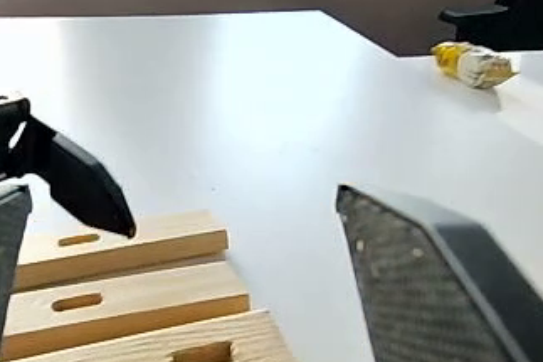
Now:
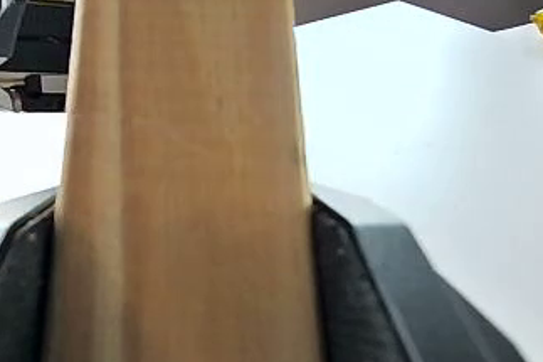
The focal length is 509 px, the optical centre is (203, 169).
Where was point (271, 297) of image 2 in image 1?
moved
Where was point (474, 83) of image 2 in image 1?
[370, 99]
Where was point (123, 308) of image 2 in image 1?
moved
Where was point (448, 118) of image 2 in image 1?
[338, 127]
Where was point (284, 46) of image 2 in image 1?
moved
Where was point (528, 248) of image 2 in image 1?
hidden
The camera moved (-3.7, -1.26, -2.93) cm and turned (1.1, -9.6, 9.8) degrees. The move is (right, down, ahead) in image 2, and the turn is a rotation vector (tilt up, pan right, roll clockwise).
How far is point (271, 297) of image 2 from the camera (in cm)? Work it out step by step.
Match in image 1: it moved, so can't triangulate
Estimated depth ≈ 7.6 cm
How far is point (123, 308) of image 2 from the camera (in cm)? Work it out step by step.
Match in image 1: it moved, so can't triangulate
Estimated depth ≈ 7.5 cm
